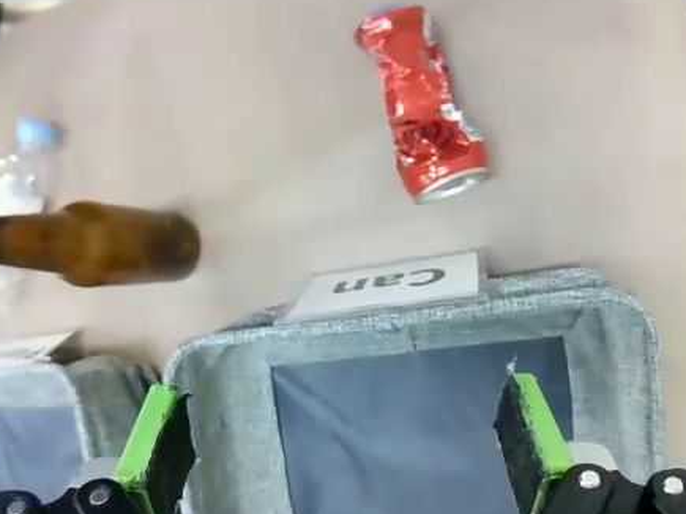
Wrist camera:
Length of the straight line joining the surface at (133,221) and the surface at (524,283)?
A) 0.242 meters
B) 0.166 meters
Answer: A
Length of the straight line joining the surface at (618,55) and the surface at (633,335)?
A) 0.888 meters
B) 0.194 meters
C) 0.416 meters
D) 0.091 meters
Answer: B
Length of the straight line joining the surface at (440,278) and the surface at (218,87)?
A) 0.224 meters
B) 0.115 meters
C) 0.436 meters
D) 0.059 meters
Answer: A
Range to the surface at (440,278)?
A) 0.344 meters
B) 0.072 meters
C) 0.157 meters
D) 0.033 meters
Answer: A
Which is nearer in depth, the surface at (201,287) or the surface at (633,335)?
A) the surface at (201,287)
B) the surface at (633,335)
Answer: B
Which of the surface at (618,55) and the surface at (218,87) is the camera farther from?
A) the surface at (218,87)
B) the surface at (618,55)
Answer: A
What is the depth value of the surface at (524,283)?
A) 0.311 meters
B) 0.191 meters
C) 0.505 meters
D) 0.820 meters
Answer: A
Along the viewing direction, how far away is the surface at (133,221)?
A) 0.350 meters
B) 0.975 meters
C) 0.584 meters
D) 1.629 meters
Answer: A
